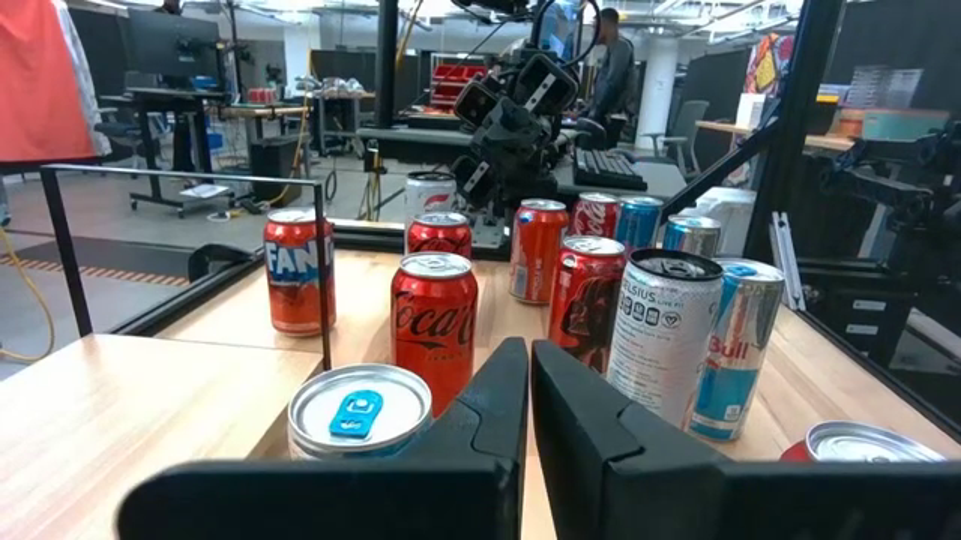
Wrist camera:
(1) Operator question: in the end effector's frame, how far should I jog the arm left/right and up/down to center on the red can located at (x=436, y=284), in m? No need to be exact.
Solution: left by 0.04 metres and down by 0.07 metres
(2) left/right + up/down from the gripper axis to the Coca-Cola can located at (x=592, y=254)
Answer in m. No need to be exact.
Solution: right by 0.08 metres and down by 0.07 metres
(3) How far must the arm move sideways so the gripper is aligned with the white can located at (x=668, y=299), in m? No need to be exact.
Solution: right by 0.09 metres
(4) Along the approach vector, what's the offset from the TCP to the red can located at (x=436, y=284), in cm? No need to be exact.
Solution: 22 centimetres
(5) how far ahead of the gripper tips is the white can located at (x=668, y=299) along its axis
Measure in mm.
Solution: 153 millimetres
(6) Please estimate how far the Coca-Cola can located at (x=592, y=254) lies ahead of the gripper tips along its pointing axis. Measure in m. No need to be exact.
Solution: 0.30 metres
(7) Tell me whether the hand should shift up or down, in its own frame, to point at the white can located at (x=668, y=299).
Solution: down
